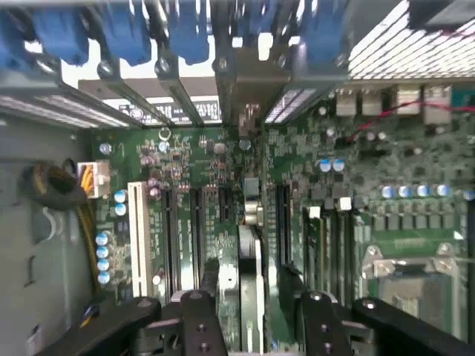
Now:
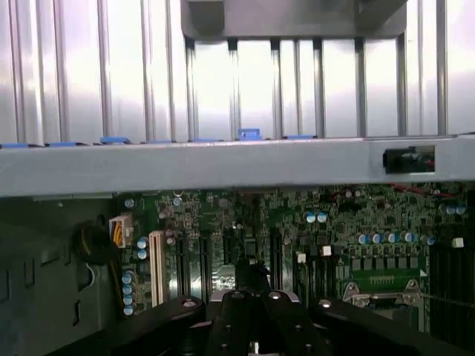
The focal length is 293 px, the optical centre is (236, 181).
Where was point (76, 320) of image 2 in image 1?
[28, 280]
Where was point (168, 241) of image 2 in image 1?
[152, 192]
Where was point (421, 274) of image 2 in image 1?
[457, 237]
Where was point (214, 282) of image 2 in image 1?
[207, 245]
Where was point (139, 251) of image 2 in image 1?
[116, 205]
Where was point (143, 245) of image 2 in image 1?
[122, 198]
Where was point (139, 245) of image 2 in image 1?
[116, 197]
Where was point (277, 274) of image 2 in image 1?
[285, 234]
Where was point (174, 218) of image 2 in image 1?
[159, 167]
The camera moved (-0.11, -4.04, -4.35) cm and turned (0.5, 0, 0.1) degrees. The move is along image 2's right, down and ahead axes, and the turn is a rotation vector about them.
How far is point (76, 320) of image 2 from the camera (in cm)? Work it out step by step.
Match in image 1: (28, 280)
Lens distortion: small
Corrected for the turn = (28, 280) rotated by (-0.5, 0, -0.1) degrees = (28, 283)
Shift in x = 28 − 76 = -48 px
Pixels from centre = 28 − 236 = -208 px
Depth = (focal length × move right − pixels from centre × move ahead) ÷ shift = (293 × (-0.11) − (-208) × (-4.35)) ÷ (-48) = (-32.23 − 904.8) ÷ (-48) = -937.03 ÷ (-48) = 19.5 cm
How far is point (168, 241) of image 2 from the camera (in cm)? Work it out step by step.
Match in image 1: (152, 192)
Lens distortion: small
Corrected for the turn = (152, 192) rotated by (-0.5, 0, -0.1) degrees = (152, 195)
Shift in y = 195 − 241 = -46 px
Pixels from centre = 195 − 181 = 14 px
Depth = (focal length × move down − pixels from centre × move ahead) ÷ shift = (293 × (-4.04) − 14 × (-4.35)) ÷ (-46) = (-1183.72 − (-60.9)) ÷ (-46) = -1122.82 ÷ (-46) = 24.4 cm
